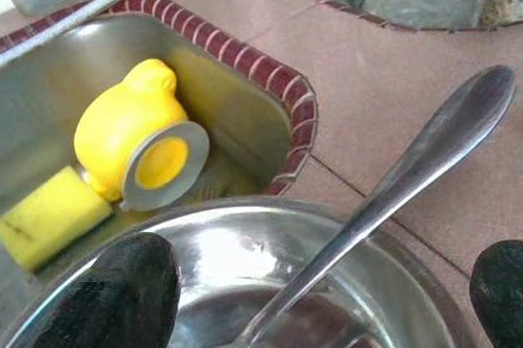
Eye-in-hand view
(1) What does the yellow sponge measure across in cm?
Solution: 8.6 cm
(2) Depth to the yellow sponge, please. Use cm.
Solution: 42.8 cm
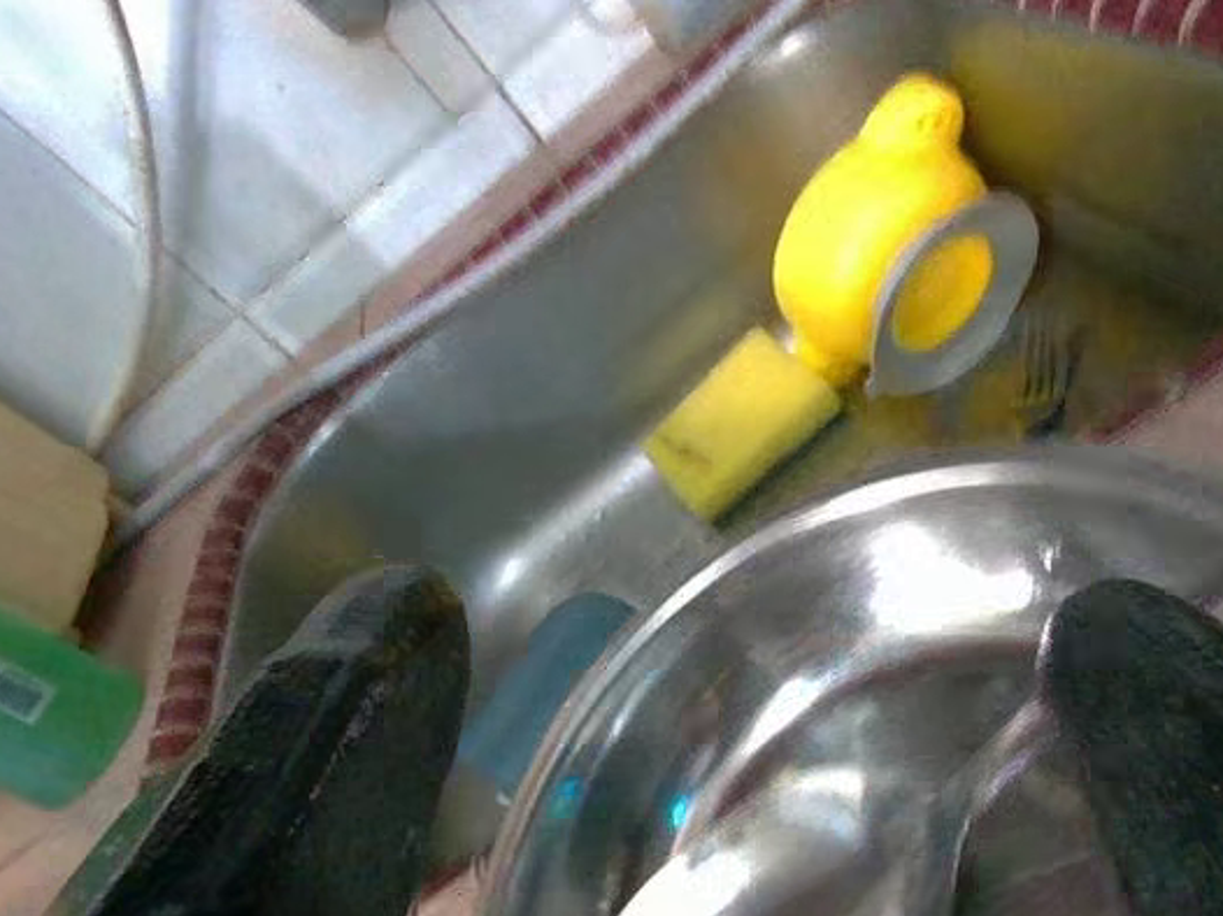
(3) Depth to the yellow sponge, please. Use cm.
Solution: 45.3 cm
